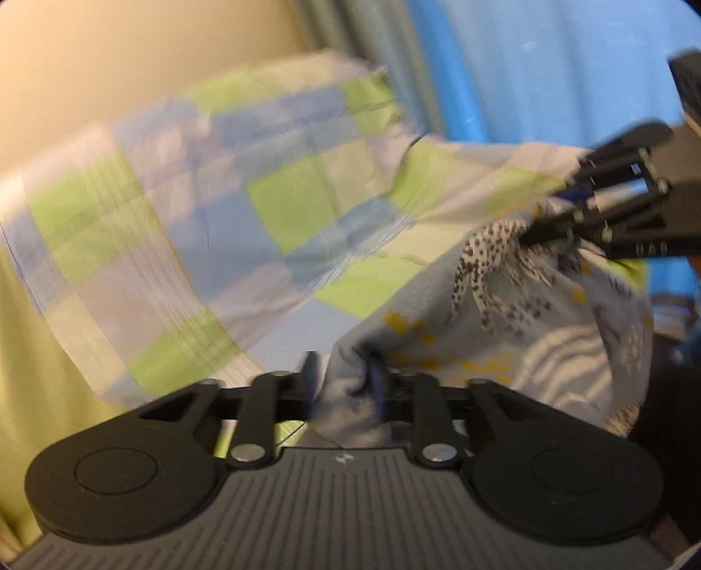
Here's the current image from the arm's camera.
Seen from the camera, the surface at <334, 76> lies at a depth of 57.7 centimeters.
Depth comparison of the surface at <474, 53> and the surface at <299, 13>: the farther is the surface at <299, 13>.
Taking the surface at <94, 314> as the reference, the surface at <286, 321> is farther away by 18.4 centimeters.
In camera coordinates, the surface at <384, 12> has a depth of 62.2 centimeters.
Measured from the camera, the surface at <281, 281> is 57.7 centimeters away.
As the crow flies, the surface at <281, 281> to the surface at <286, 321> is 7.2 centimeters.
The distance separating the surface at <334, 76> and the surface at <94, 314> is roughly 62.2 centimeters.
